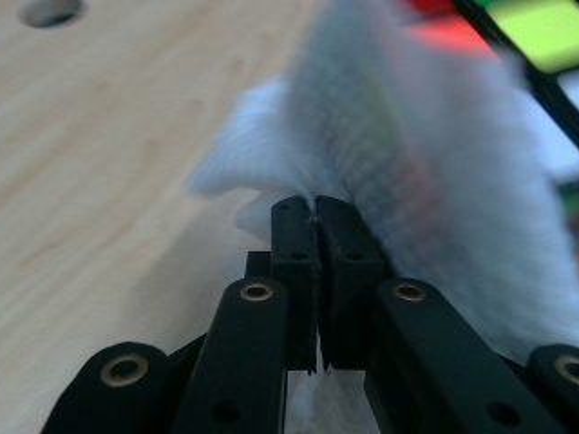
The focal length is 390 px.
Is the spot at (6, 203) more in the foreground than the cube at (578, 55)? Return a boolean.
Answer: false
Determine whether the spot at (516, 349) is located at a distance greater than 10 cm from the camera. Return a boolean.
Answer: false
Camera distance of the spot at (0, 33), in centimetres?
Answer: 29.3
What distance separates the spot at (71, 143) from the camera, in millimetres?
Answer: 234
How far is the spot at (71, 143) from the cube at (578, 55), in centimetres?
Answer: 24.9
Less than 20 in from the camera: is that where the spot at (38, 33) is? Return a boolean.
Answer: true
